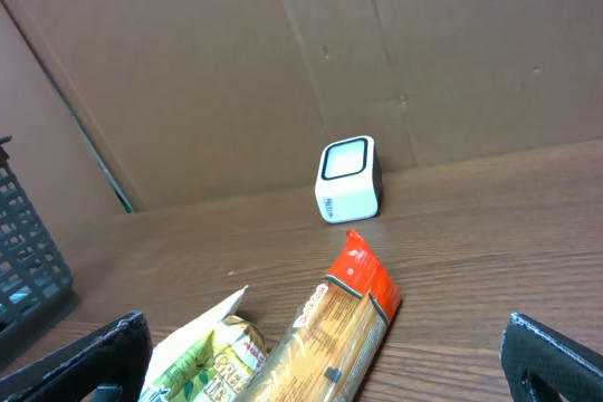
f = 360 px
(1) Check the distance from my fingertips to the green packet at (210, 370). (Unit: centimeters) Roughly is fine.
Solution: 26 centimeters
